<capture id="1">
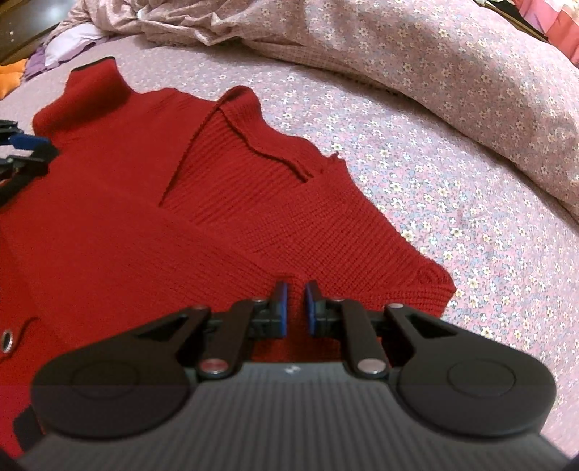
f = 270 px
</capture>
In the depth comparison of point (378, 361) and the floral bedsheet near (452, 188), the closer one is point (378, 361).
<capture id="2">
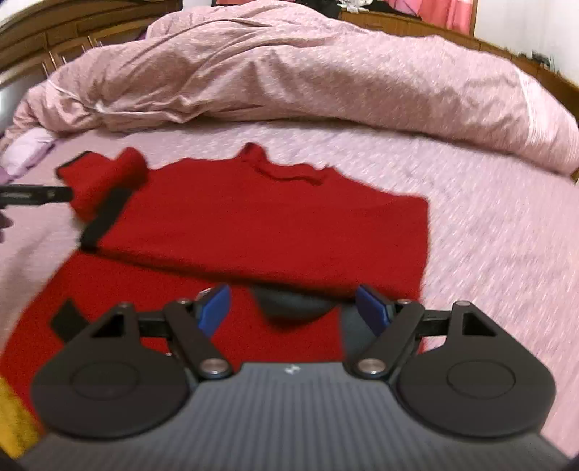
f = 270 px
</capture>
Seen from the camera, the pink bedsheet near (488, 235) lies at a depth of 0.300 meters.
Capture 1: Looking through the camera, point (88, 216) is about 0.172 meters away.
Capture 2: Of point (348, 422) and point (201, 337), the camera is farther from point (201, 337).
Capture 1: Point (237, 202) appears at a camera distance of 0.205 meters.
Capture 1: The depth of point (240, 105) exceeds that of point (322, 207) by 0.046 meters.
